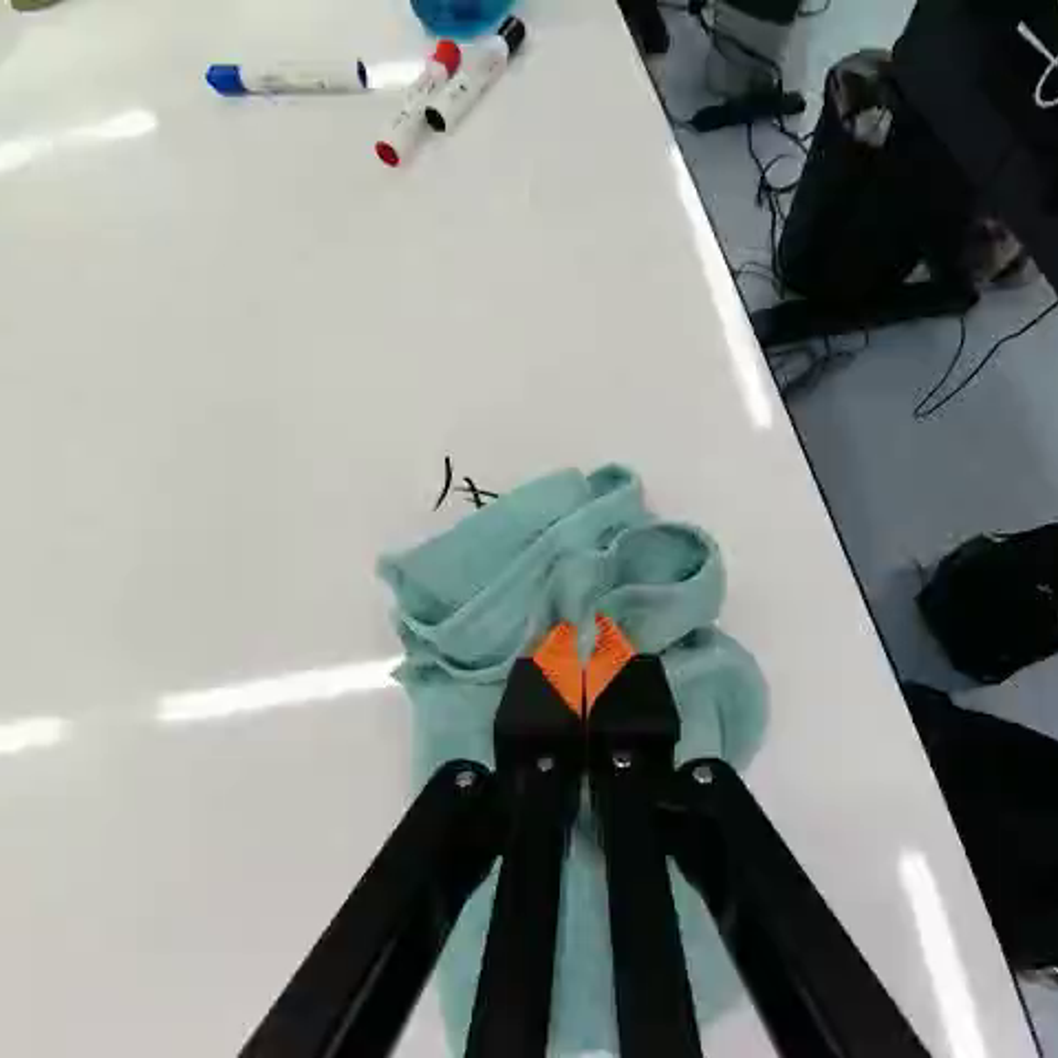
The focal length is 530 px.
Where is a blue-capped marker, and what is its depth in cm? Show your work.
Pixel: (298, 78)
Edges: (208, 81), (367, 76)
Size in the image = √((367 - 208)² + (81 - 76)²) = 159 px
Real size ≈ 12.0 cm
Distance = focal length · real size / size in the image = 530 · 12.0 / 159 = 40.0 cm
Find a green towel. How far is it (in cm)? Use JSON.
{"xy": [567, 549], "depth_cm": 18.9}
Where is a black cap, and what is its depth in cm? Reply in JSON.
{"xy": [512, 31], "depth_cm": 38.7}
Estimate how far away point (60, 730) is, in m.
0.231
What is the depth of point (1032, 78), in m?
0.469
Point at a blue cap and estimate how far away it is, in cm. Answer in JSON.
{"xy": [223, 78], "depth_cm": 37.5}
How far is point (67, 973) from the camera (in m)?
0.199
